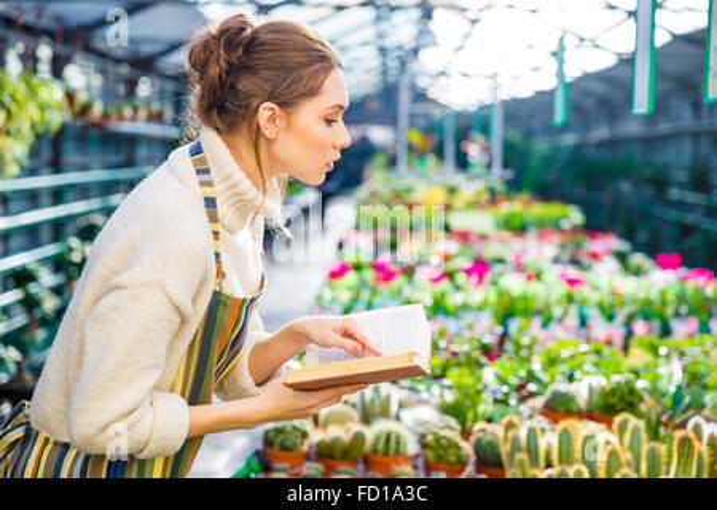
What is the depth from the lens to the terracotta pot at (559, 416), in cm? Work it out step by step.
Edges: (539, 413), (584, 419)
Physical span parallel to the image plane ≈ 14.8 cm
Span in pixels = √((584 − 539)² + (419 − 413)²) = 45 px
Focal length ≈ 780 px
Distance from the camera = focal length × physical span ÷ span in pixels = 780 × 14.8 ÷ 45 = 256.5 cm
